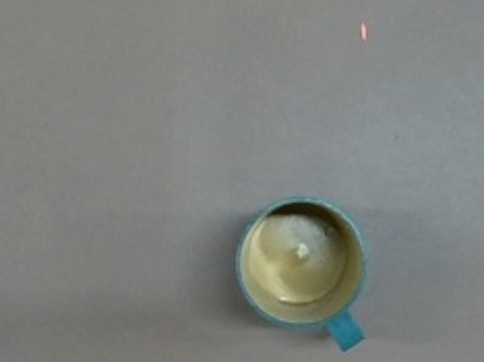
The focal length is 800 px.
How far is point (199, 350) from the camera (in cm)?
59.3
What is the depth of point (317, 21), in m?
0.576
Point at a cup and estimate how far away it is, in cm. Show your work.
Position in the image: (303, 249)
Edge pixels: (298, 327), (305, 197)
Size in pixels = √((305 - 298)² + (327 - 197)²) = 130 px
Physical size ≈ 9.4 cm
Distance = focal length · physical size / size in pixels = 800 · 9.4 / 130 = 57.8 cm
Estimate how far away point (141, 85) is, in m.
0.578
